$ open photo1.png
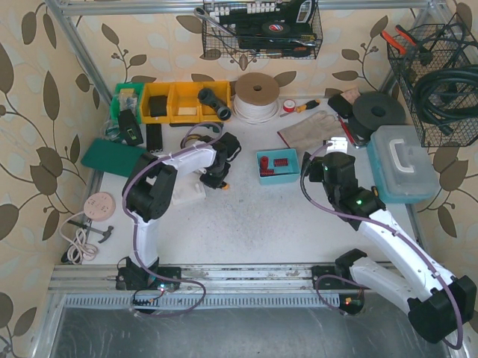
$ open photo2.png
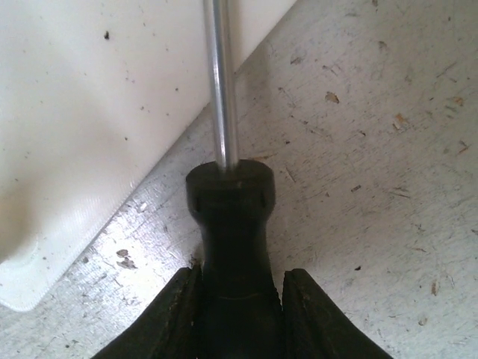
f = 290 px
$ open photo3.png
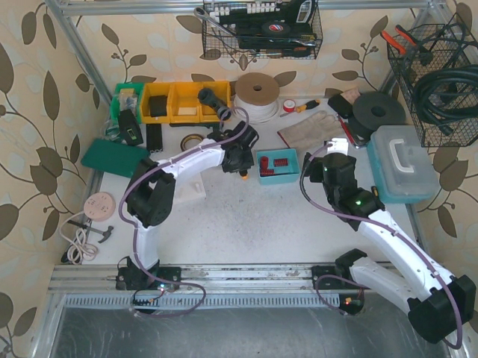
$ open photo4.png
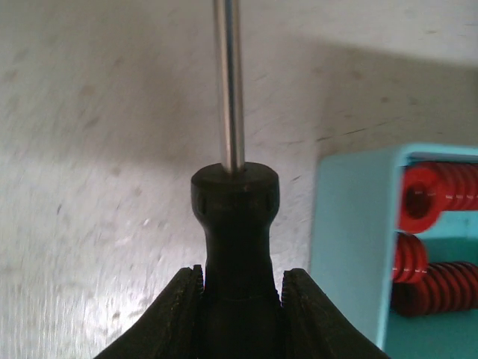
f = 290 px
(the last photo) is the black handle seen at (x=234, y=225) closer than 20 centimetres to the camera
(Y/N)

Y.

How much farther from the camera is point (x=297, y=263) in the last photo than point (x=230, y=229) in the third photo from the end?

10.1 centimetres.

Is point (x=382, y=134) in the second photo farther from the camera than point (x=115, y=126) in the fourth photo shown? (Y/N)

N.

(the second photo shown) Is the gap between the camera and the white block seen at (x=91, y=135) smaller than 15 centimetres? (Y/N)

Y.

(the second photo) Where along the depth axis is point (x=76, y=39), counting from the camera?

6.6 centimetres.

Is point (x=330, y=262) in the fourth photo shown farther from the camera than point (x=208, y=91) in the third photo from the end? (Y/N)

Y.

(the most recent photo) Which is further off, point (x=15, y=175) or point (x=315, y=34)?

Point (x=315, y=34).

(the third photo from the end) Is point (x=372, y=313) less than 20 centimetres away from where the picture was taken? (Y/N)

Y.

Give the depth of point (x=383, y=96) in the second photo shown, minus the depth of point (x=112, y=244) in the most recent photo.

-6.4 centimetres.

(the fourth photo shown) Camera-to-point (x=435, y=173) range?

15.3 centimetres.

